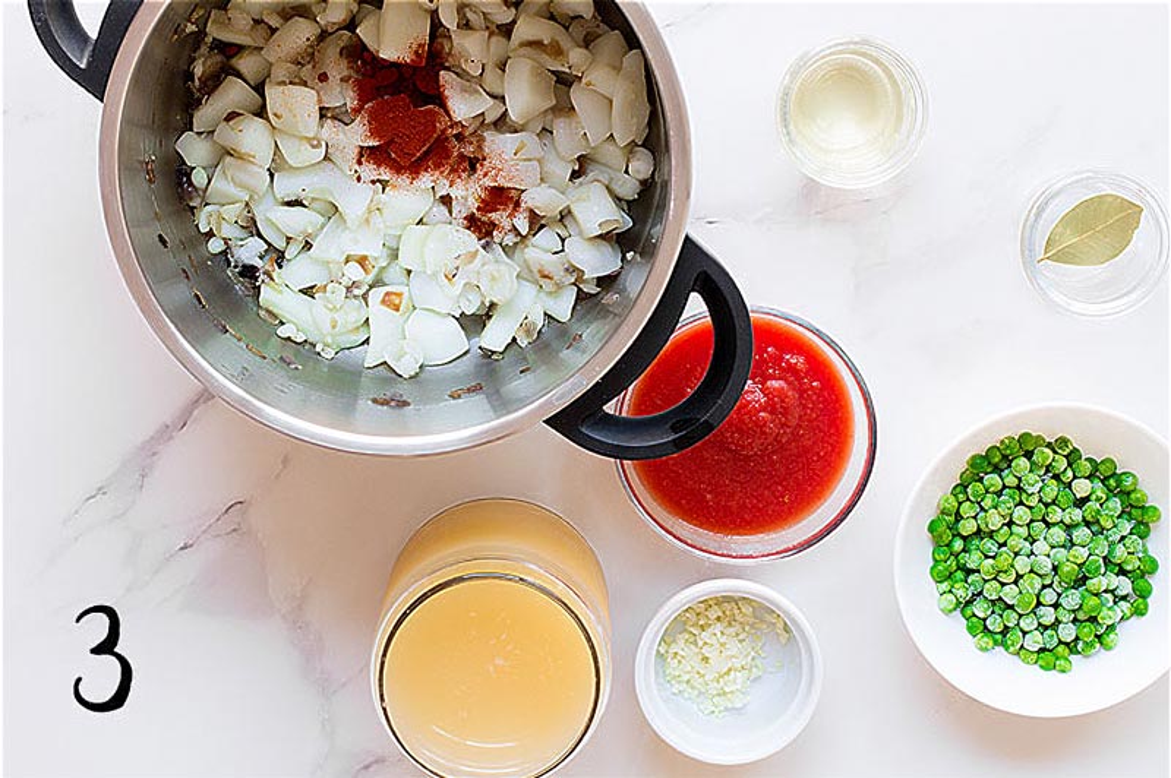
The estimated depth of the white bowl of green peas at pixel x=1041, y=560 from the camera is 87cm.
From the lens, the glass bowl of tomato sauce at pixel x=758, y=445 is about 85cm away.
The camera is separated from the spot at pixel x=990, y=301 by 88cm.
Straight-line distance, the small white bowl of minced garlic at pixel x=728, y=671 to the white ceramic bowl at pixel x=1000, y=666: 11cm.
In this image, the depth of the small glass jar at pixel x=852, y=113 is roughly 87cm.
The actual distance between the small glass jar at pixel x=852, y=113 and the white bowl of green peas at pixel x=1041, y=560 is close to 20cm.
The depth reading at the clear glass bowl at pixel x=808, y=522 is 87cm.
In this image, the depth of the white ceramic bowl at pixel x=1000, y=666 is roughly 88cm.
